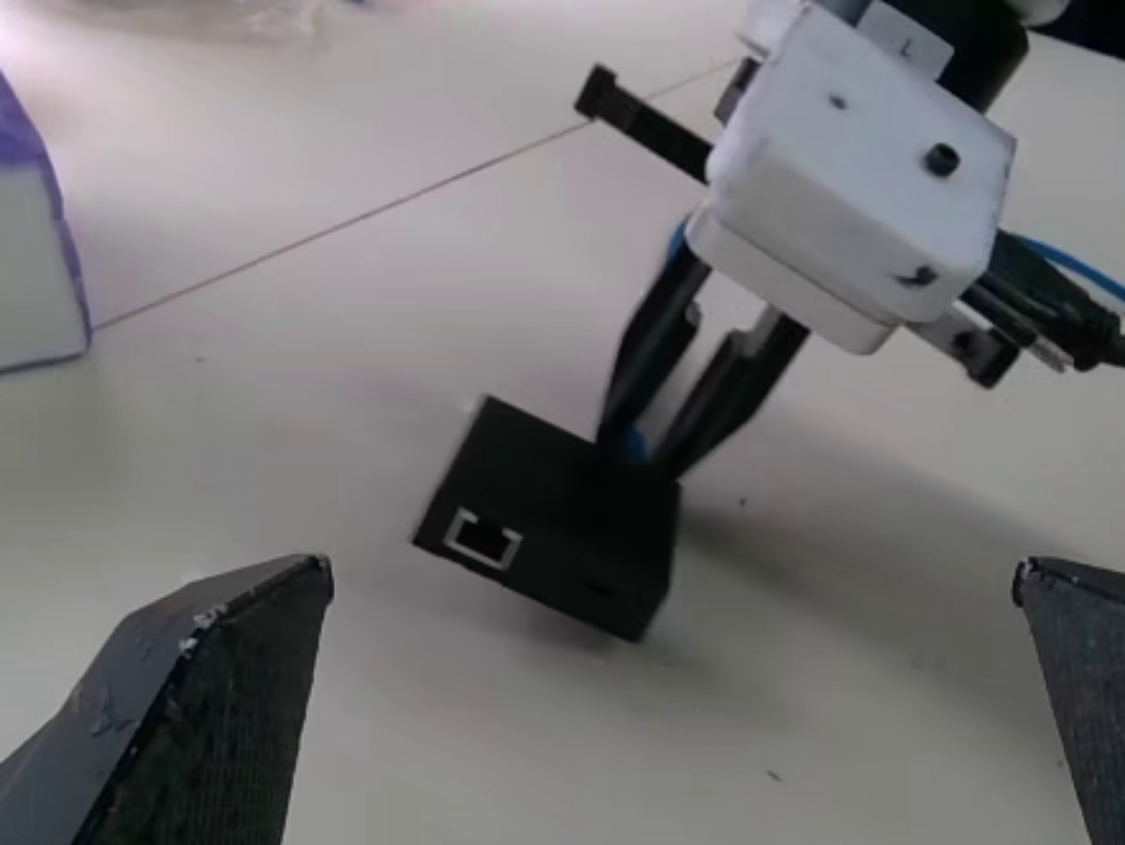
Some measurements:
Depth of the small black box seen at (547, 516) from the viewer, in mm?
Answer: about 202 mm
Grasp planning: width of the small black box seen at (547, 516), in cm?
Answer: about 4.8 cm
